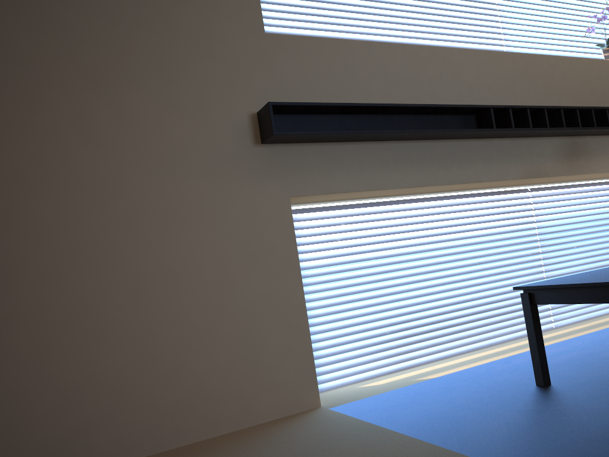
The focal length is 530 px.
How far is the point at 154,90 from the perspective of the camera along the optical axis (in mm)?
3210

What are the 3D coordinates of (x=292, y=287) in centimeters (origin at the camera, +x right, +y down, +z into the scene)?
(-8, 30, 346)

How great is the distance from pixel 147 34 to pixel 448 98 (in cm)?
237

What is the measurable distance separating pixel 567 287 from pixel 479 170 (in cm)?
165

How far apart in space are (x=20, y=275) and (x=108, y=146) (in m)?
0.86

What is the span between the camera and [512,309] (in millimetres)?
4809

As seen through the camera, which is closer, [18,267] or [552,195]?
[18,267]

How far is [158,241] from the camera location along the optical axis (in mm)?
3115

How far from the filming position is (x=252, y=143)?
3458 millimetres

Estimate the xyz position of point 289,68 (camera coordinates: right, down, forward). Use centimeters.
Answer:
(-10, -120, 365)

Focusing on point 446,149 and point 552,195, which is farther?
point 552,195

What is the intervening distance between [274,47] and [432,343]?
2621mm

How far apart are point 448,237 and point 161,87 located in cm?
268

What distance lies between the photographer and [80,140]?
2.99m

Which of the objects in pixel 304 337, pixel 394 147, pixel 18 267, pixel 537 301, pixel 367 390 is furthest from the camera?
pixel 394 147

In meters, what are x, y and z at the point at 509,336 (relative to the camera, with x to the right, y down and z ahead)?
(1.86, 0.85, 4.76)

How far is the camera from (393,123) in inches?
156

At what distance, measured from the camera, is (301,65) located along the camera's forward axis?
3694 millimetres

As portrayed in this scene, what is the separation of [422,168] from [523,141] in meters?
1.18

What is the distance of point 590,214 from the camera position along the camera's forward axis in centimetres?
543

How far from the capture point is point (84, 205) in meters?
2.96

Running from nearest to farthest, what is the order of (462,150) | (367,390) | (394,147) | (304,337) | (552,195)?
(304,337) → (367,390) → (394,147) → (462,150) → (552,195)

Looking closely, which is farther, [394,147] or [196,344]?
[394,147]
